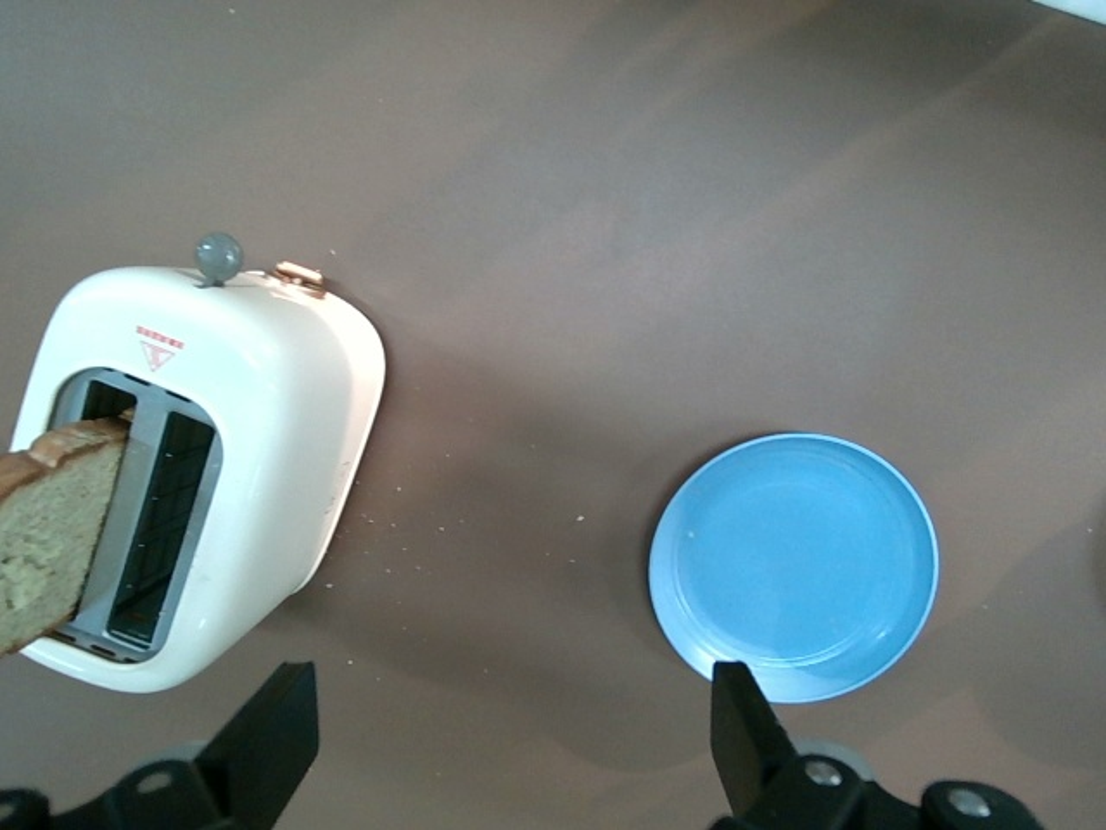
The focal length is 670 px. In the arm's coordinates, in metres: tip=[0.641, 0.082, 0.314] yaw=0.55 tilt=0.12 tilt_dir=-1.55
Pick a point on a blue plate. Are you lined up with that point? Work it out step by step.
Blue plate: at (794, 562)
Where the gripper would land: (572, 423)
Offset right in the picture ≈ 0.162 m
Offset up in the picture ≈ -0.104 m
Picture right, in the arm's axes = (cos(yaw), sin(yaw)) = (cos(0.55), sin(0.55)) = (0.853, 0.523)
Picture up, in the arm's axes = (-sin(yaw), cos(yaw)) = (-0.523, 0.853)
Move = offset right * picture right + offset up * picture up = 0.162 * (0.853, 0.523) + (-0.104) * (-0.523, 0.853) = (0.193, -0.004) m
Target = tip + move = (0.641, 0.082) + (0.193, -0.004) = (0.834, 0.078) m
Length of the move = sqrt(0.193^2 + (-0.004)^2) = 0.193 m
Lined up (within 0.02 m)? 0.193 >= 0.02, so no
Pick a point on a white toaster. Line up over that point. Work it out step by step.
White toaster: at (277, 398)
Where the gripper would land: (572, 423)
Offset right in the picture ≈ -0.139 m
Offset up in the picture ≈ 0.044 m
Picture right, in the arm's axes = (cos(yaw), sin(yaw)) = (cos(0.55), sin(0.55)) = (0.853, 0.523)
Picture up, in the arm's axes = (-sin(yaw), cos(yaw)) = (-0.523, 0.853)
Move = offset right * picture right + offset up * picture up = -0.139 * (0.853, 0.523) + 0.044 * (-0.523, 0.853) = (-0.142, -0.035) m
Target = tip + move = (0.641, 0.082) + (-0.142, -0.035) = (0.499, 0.047) m
Length of the move = sqrt((-0.142)^2 + (-0.035)^2) = 0.146 m
Lined up to begin with (within 0.02 m)? 0.146 >= 0.02, so no
